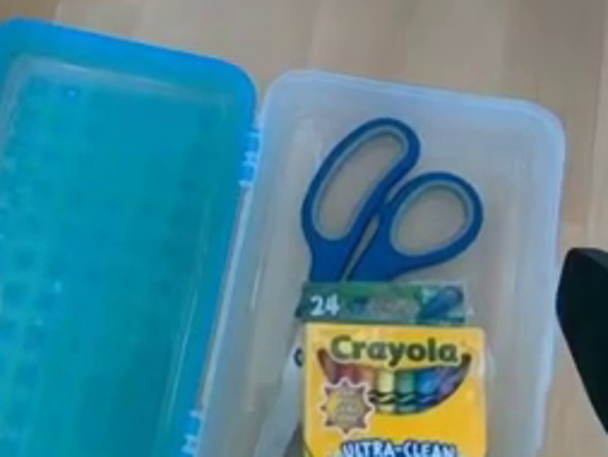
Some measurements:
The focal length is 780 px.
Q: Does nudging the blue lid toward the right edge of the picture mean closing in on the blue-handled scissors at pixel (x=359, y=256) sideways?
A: yes
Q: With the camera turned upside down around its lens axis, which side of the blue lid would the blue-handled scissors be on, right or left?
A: left
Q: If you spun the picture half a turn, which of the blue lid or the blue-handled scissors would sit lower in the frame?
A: the blue lid
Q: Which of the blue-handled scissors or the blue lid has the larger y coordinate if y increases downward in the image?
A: the blue-handled scissors
